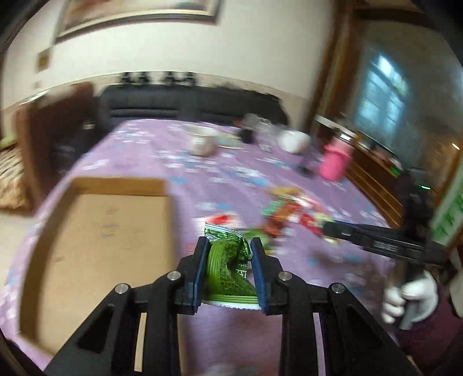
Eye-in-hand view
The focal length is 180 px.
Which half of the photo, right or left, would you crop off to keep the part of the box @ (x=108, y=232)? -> Right.
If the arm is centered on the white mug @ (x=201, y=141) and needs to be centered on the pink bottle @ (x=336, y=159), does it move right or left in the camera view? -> Right.
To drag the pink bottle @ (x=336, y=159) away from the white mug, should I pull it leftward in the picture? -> No.
